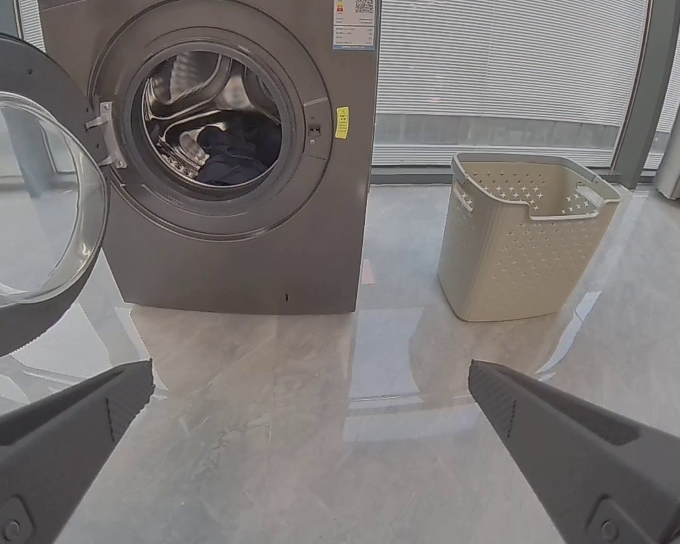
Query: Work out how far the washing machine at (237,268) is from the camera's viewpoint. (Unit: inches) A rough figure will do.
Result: 28 inches.
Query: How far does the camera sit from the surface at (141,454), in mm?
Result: 546 millimeters.
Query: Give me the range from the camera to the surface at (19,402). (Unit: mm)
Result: 550 millimeters.
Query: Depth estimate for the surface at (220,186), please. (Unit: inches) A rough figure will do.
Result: 26 inches.
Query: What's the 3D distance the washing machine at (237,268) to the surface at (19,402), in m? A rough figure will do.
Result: 0.60 meters.
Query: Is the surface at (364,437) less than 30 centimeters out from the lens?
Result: No.
